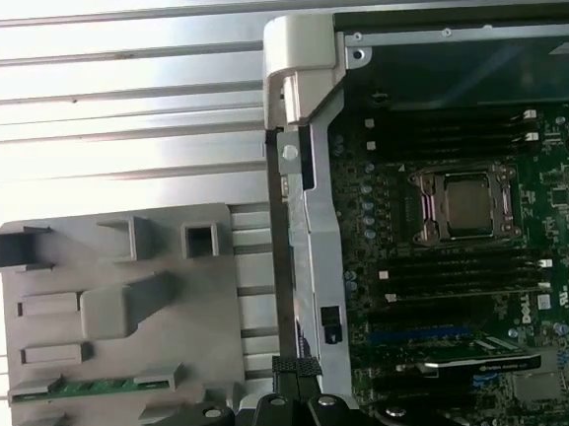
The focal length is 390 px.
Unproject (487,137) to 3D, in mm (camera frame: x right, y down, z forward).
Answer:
(189, -70, 371)

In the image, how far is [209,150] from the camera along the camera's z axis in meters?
0.377

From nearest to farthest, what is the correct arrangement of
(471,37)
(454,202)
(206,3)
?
(471,37)
(454,202)
(206,3)

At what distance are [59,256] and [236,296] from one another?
0.556 feet

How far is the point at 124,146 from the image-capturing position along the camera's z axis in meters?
0.373

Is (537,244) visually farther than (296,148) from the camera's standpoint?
Yes

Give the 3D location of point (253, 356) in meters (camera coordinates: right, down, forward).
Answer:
(-0.029, 0.136, 0.366)

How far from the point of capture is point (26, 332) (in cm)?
34.7

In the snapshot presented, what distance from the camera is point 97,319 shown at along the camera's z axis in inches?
8.71

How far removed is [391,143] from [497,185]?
0.105m

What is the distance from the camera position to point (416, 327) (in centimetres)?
35.5

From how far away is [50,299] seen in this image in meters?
0.341

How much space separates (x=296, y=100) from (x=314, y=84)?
0.013 metres

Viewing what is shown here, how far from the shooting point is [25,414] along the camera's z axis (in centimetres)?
34.1

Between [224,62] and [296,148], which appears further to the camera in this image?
[224,62]

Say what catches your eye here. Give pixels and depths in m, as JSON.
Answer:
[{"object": "processor socket", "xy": [465, 201], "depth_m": 0.361}, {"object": "grey tray", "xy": [203, 308], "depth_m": 0.361}]

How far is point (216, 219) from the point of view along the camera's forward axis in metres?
0.367

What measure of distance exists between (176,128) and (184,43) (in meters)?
0.084
